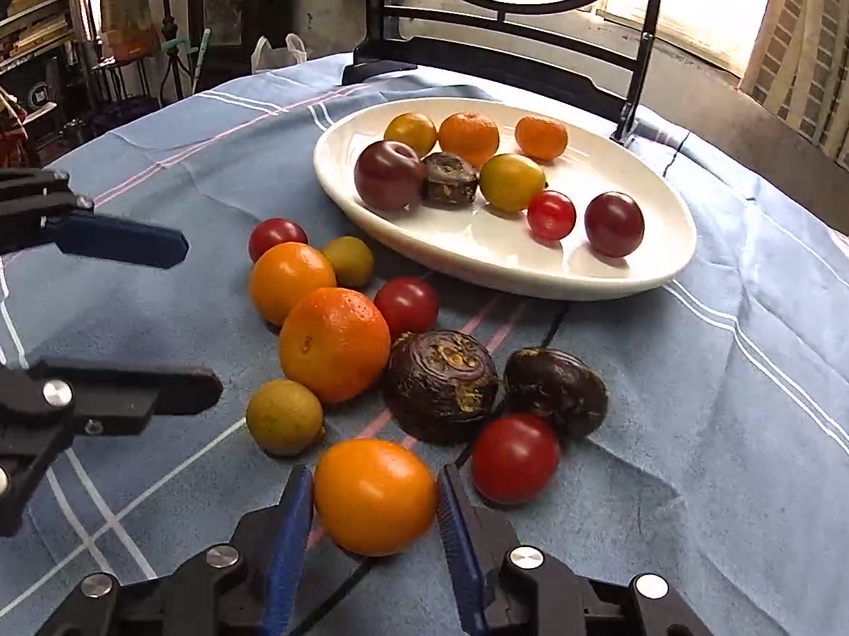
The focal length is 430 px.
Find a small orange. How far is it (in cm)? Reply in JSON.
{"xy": [374, 492], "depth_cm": 11.1}
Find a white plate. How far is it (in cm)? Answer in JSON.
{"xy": [483, 235], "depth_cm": 23.0}
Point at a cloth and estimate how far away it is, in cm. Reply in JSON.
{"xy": [714, 461], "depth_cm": 14.7}
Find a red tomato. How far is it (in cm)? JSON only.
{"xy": [517, 452], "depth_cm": 12.9}
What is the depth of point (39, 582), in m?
0.11
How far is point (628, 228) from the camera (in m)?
0.20
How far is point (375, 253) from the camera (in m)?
0.23
